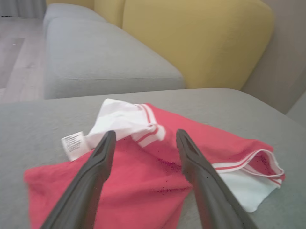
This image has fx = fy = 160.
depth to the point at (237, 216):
5.3 cm.
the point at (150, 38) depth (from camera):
103.4 cm.
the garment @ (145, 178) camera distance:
16.6 cm.
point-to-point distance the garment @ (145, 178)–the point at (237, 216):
12.4 cm.
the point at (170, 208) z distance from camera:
15.9 cm.
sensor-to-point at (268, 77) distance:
75.8 cm.
